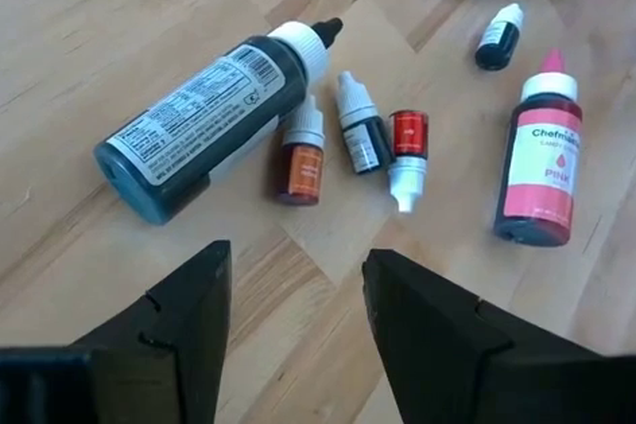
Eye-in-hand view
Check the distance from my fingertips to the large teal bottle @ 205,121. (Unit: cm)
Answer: 6.9 cm.
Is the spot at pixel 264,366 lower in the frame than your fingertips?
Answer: Yes.
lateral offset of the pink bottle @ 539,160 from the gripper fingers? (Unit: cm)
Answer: Right: 13.9 cm.
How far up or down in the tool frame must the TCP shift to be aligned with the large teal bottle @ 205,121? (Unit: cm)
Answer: Up: 2.5 cm.
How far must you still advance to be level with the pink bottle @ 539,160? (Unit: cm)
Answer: 12.9 cm.
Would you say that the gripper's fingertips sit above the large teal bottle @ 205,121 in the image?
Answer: No.
